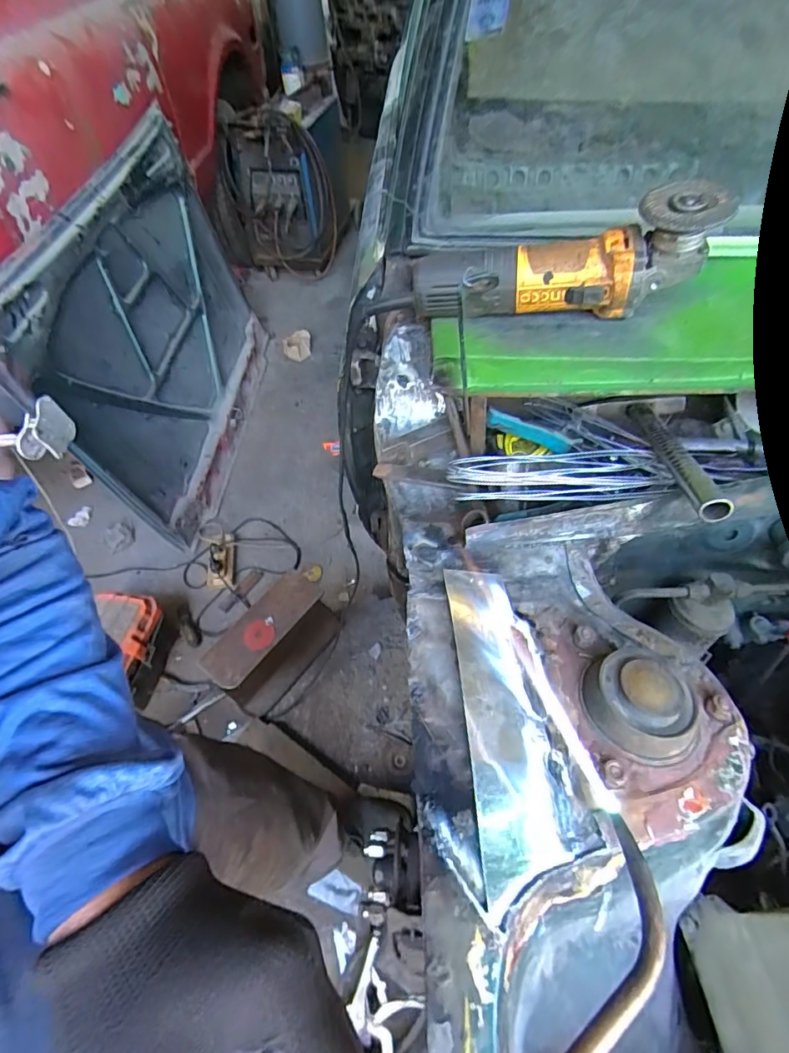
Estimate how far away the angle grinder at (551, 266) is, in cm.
48.3
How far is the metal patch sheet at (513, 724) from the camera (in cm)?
35.1
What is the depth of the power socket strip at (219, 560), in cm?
158.2
